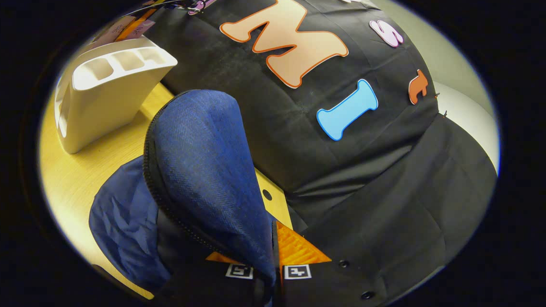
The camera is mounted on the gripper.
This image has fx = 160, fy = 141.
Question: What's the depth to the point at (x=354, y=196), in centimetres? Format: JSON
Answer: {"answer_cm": 72.7}

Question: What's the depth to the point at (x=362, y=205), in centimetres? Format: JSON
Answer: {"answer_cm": 68.2}

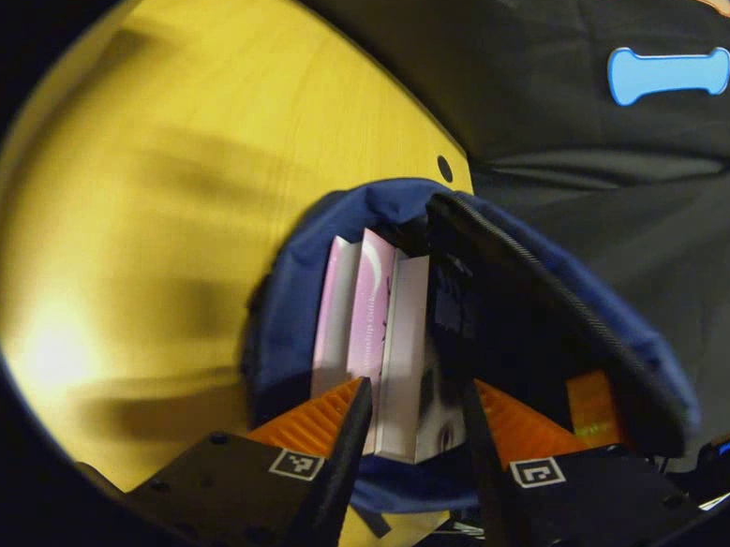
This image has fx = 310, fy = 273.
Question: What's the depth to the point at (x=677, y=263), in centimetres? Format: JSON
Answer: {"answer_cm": 38.7}

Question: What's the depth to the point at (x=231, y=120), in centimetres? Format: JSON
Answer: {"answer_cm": 19.3}

